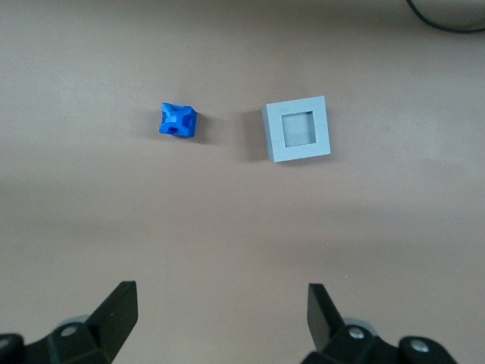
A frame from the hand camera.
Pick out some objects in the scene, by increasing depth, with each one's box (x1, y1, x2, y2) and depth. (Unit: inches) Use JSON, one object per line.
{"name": "small blue plastic block", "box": [159, 103, 197, 137], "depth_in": 16.8}
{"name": "small blue plastic block", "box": [263, 96, 330, 162], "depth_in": 18.0}

